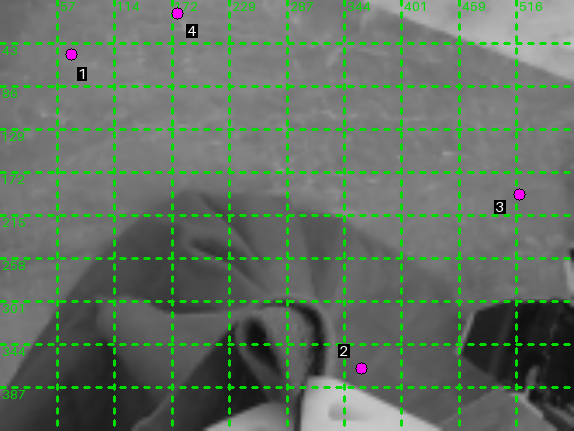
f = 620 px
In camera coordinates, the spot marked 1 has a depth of 46 centimeters.
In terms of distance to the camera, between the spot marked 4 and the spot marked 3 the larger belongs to the spot marked 3.
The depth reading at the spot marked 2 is 45 centimeters.
